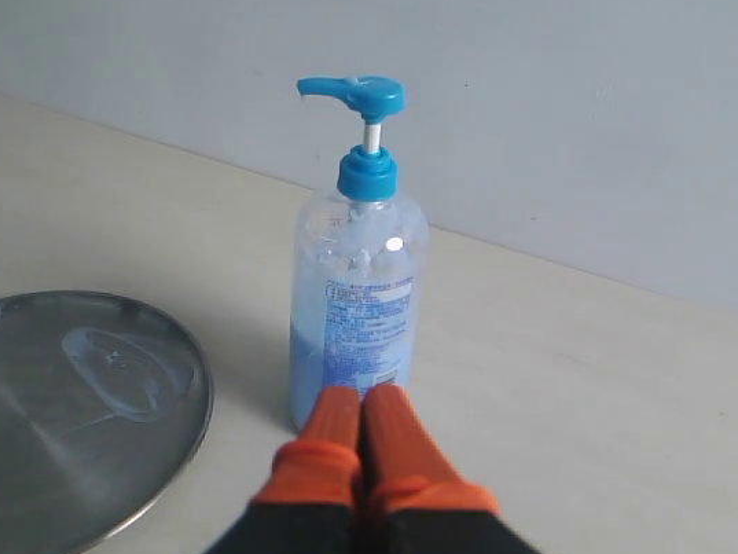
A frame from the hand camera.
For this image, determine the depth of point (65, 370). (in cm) 53.1
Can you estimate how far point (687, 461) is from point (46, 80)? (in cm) 84.5
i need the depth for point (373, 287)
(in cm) 40.6
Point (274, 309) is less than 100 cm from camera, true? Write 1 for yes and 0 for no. 1
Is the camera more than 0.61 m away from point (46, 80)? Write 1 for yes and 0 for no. 1
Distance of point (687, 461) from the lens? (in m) 0.517
